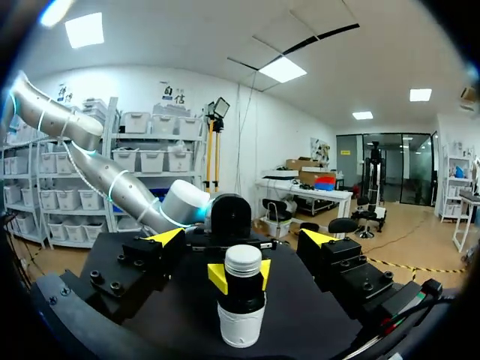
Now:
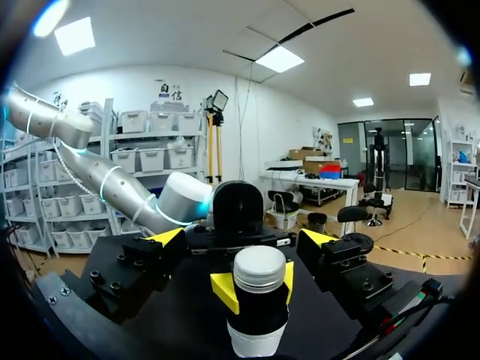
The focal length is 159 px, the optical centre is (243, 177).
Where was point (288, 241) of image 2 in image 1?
[270, 245]
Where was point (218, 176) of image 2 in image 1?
[215, 182]
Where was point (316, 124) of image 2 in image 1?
[314, 135]
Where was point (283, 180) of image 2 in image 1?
[278, 189]
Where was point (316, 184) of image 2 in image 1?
[310, 194]
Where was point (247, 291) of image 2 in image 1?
[234, 275]
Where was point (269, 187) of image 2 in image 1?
[264, 195]
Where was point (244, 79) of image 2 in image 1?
[246, 86]
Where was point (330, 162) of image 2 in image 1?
[326, 173]
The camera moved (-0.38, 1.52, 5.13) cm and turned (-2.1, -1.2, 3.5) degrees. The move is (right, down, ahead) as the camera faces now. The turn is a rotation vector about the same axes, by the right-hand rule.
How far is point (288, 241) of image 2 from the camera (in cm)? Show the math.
Same point in image 1: (270, 245)
Lens distortion: too large to triangulate
Depth ≈ 19.4 cm
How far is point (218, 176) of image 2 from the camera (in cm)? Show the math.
Same point in image 1: (215, 182)
Lens distortion: small
Without the rotation = (215, 182) rotated by (2.1, 1.2, -3.5) degrees = (219, 178)
Disparity in y = 178 - 176 = 2 px, too small to triangulate
Depth ≈ 203.0 cm
